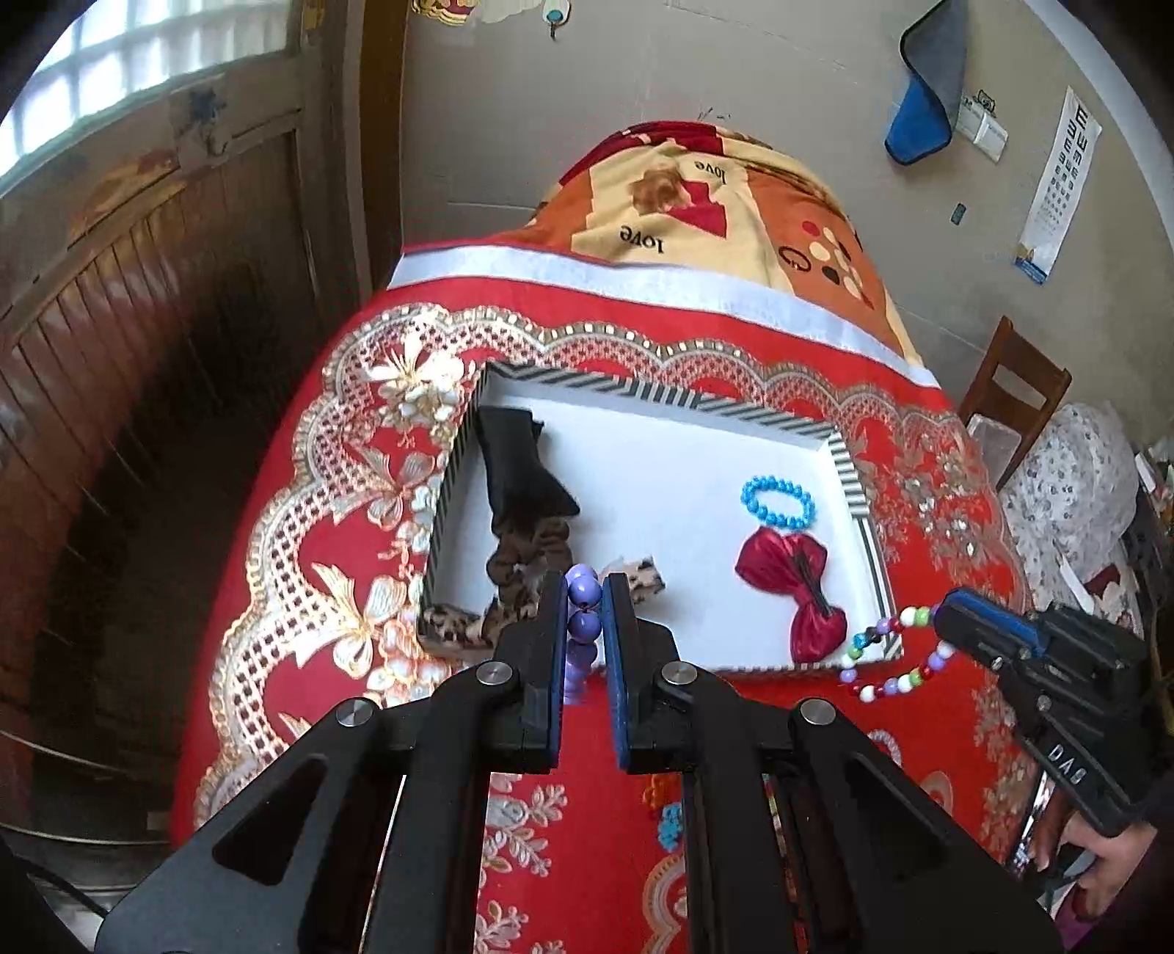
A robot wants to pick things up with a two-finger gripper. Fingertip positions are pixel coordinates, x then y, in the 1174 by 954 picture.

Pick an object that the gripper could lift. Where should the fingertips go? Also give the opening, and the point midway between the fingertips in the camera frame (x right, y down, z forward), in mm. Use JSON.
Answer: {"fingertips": [[892, 629], [921, 718]], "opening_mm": 54, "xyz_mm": [168, 99, 173]}

